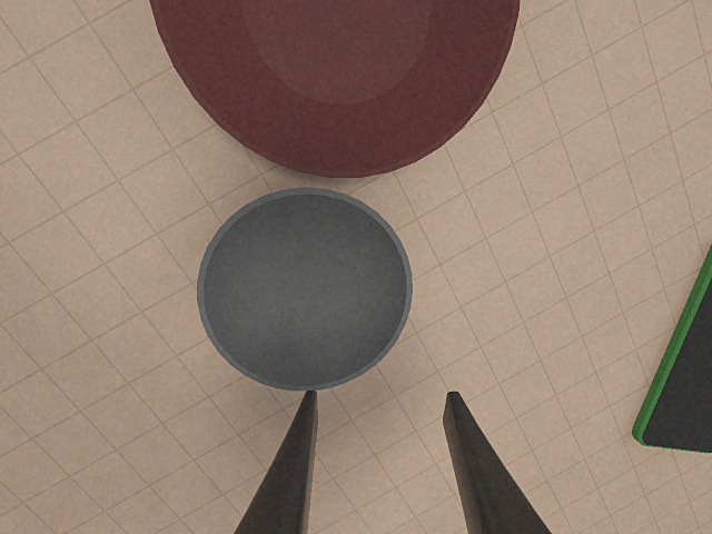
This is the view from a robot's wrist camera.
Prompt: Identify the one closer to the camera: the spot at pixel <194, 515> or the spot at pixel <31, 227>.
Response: the spot at pixel <31, 227>

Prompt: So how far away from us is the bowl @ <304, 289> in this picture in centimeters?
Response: 22.2 cm

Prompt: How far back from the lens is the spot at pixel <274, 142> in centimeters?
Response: 18.6 cm

